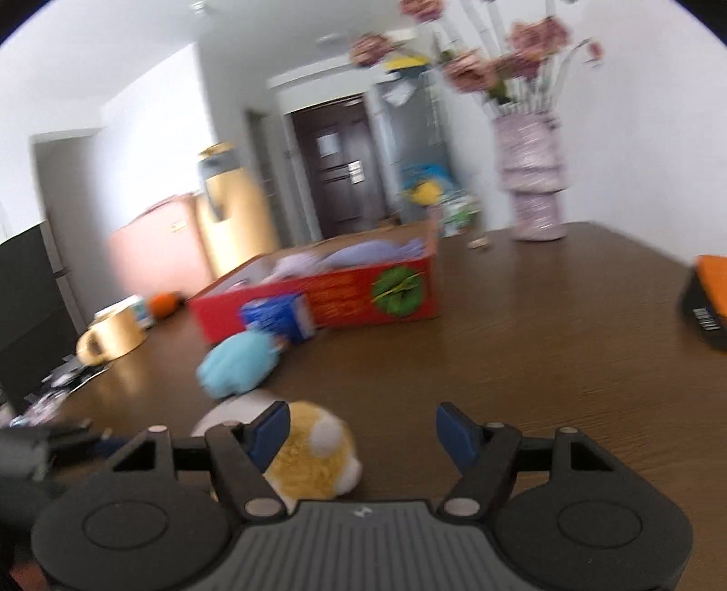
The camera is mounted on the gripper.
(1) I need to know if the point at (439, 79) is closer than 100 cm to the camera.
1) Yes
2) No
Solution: 2
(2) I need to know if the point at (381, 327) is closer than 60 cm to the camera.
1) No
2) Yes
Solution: 2
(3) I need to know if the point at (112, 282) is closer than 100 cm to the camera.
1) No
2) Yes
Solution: 1
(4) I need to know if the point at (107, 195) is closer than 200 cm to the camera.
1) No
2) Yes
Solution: 1
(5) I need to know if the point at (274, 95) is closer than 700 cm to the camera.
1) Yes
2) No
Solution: 1
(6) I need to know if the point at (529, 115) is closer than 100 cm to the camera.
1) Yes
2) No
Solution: 1
